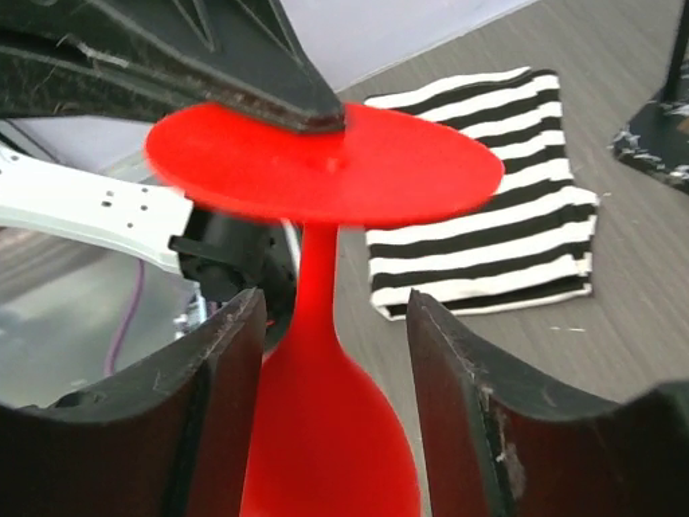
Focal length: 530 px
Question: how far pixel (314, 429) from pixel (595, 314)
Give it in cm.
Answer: Approximately 37.2 cm.

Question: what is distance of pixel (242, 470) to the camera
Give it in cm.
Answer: That's 11.6 cm.

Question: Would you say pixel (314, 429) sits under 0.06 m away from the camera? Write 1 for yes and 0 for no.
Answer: 0

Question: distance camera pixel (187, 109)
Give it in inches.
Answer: Around 4.9 in.

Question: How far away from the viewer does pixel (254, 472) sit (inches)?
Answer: Close to 5.2 in.

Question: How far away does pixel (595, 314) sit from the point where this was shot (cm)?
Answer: Looks like 43.9 cm.

